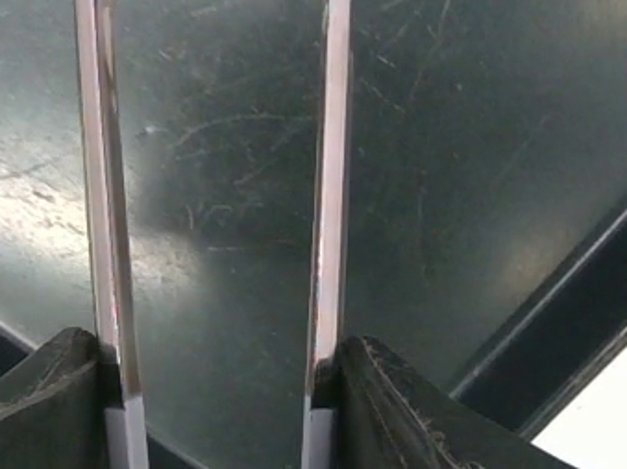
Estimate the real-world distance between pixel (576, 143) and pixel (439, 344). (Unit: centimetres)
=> Approximately 7.3 centimeters.
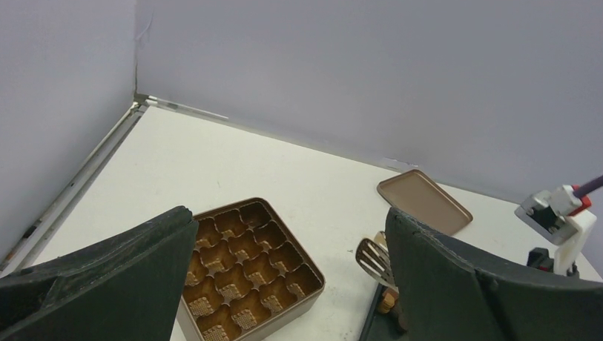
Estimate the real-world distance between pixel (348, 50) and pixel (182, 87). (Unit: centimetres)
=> Approximately 37.8 centimeters.
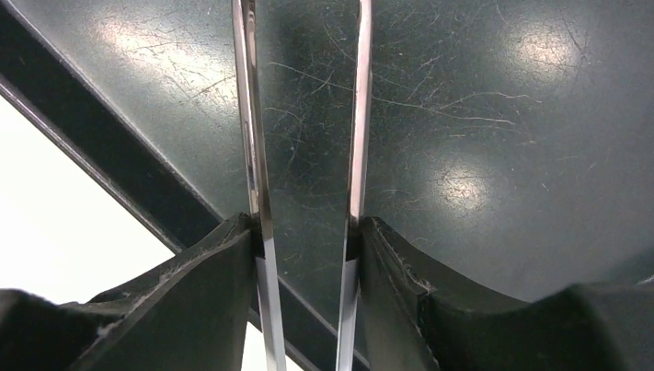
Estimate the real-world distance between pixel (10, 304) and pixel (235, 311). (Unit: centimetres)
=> Approximately 7.4 centimeters.
